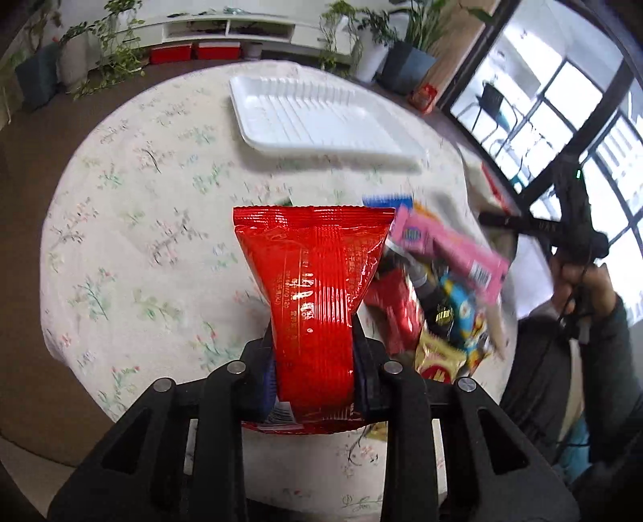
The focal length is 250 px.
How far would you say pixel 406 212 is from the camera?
226mm

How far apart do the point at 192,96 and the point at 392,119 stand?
0.349 m

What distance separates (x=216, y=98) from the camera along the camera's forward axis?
1.048 ft

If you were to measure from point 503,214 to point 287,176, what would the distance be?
0.275 m

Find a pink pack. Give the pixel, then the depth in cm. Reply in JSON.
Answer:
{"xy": [446, 251], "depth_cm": 20.4}

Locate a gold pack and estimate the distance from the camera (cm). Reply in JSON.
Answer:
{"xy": [438, 357], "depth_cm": 15.3}

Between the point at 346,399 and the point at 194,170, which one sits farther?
the point at 194,170

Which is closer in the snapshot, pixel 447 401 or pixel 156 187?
pixel 447 401

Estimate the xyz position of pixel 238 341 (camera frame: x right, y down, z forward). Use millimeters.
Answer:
(-57, 63, 174)

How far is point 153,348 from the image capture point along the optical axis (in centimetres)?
14.9

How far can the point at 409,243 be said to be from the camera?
0.215m

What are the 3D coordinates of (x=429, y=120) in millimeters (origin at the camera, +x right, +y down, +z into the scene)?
(1062, -1272, 1868)

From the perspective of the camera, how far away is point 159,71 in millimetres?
1147

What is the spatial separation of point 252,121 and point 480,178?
0.317m

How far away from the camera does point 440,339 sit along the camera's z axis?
162 millimetres

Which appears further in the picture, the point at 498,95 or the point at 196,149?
the point at 498,95

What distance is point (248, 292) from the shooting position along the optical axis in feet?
0.642

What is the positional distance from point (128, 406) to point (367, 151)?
372 millimetres

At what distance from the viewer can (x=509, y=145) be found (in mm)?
1933

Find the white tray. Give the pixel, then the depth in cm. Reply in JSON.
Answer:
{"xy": [317, 117], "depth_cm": 35.7}

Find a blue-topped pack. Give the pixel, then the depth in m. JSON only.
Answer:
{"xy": [386, 200], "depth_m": 0.255}

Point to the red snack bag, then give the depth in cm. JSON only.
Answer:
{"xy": [317, 289], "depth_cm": 9.7}
